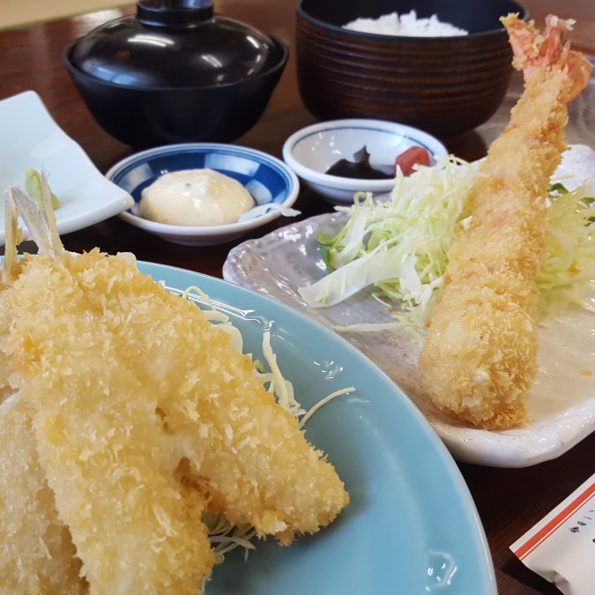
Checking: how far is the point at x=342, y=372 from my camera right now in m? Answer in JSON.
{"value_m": 0.222}

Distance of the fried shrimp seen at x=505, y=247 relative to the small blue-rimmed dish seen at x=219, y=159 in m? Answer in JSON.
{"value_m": 0.148}

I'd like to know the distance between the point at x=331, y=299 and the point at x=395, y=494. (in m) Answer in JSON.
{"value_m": 0.119}

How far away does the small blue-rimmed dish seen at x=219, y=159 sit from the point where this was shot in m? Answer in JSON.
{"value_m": 0.374}

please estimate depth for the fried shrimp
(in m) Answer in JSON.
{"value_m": 0.281}

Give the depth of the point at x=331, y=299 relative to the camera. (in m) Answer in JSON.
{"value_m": 0.299}

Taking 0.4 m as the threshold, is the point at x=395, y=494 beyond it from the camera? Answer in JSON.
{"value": false}

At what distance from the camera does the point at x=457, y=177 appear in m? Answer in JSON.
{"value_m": 0.317}

